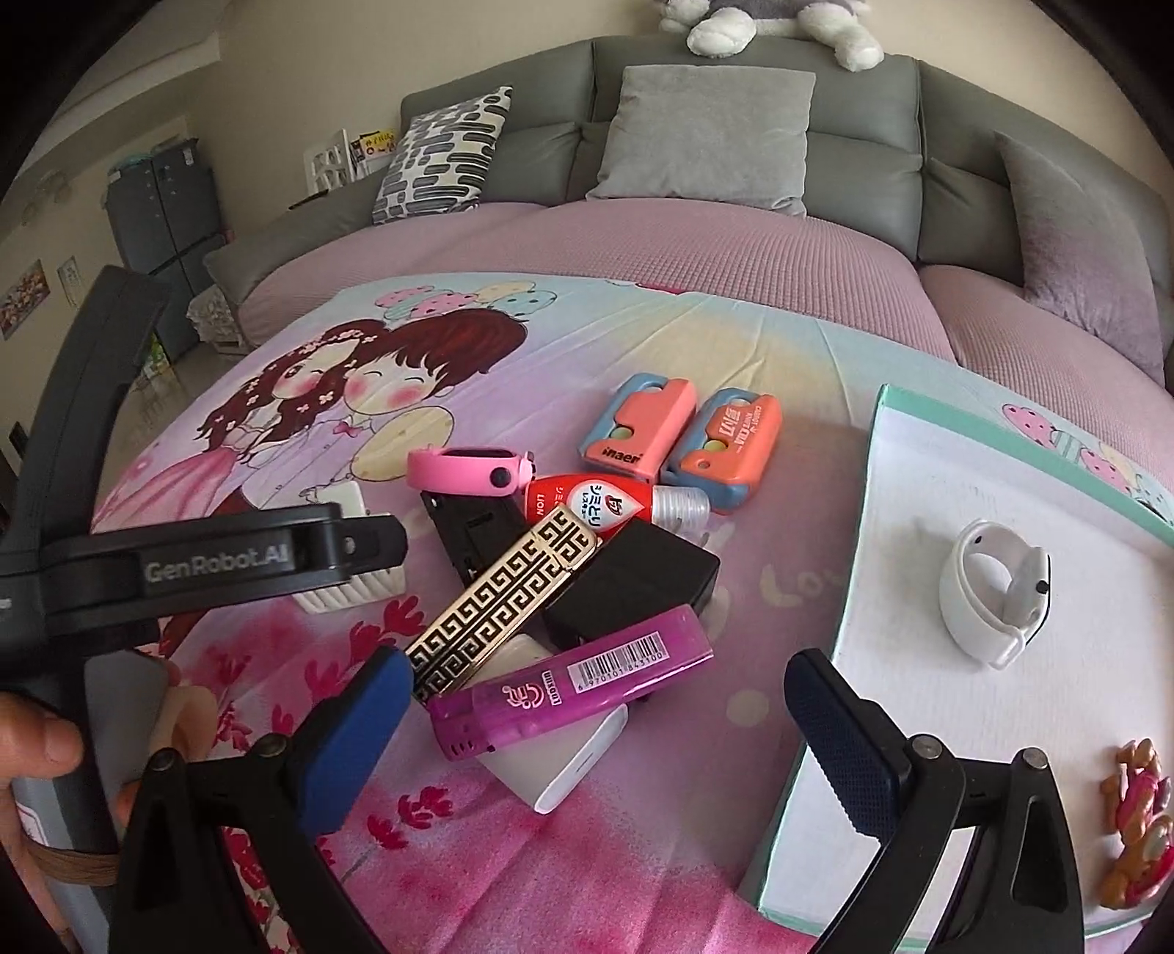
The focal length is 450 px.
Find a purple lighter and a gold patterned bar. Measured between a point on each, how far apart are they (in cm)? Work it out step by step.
Purple lighter: pixel (572, 686), depth ≈ 11.3 cm
Gold patterned bar: pixel (506, 601), depth ≈ 13.7 cm
Offset across the image ≈ 2.8 cm
Depth offset = 13.7 − 11.3 = 2.4 cm
Total distance = √(offset across the image² + depth offset²) = √(2.8² + 2.4²) = 3.7 cm
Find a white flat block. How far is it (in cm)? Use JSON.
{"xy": [558, 764], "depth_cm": 11.0}
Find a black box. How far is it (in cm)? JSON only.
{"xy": [630, 587], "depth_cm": 14.4}
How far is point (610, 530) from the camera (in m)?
0.182
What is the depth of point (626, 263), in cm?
43.6
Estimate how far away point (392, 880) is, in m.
0.099
